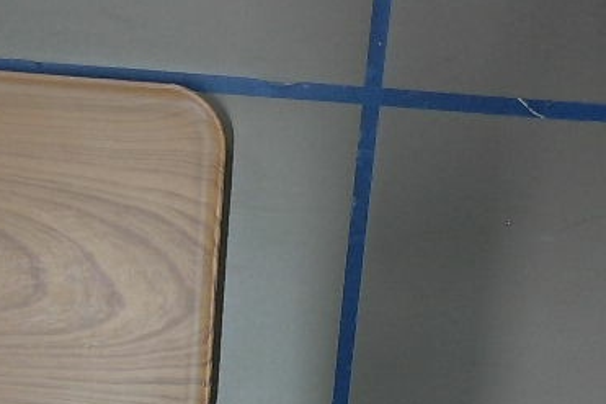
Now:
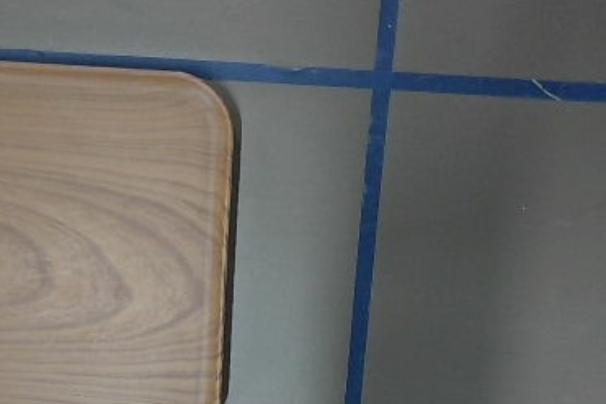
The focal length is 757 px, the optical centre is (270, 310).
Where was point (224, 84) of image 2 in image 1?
[217, 97]
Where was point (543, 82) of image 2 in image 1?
[529, 101]
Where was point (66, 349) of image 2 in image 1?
[57, 354]
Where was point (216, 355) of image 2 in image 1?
[205, 362]
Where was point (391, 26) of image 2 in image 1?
[381, 44]
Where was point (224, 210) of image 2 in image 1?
[216, 220]
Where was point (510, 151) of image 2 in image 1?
[496, 167]
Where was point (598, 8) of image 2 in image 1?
[583, 31]
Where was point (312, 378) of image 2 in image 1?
[300, 387]
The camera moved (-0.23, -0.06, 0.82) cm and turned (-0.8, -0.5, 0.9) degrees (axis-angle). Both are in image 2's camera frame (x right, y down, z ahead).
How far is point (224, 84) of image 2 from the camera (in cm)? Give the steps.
In image 1: (217, 97)
Lens distortion: small
Corrected for the turn = (217, 97) rotated by (0.8, 0.5, -0.9) degrees = (220, 86)
Disparity in x = 220 - 224 = -4 px, too small to triangulate
Depth ≈ 42.7 cm
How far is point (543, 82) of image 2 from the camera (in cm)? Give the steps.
In image 1: (529, 101)
Lens distortion: small
Corrected for the turn = (529, 101) rotated by (0.8, 0.5, -0.9) degrees = (534, 85)
Disparity in x = 534 - 543 = -9 px, too small to triangulate
Depth ≈ 42.2 cm
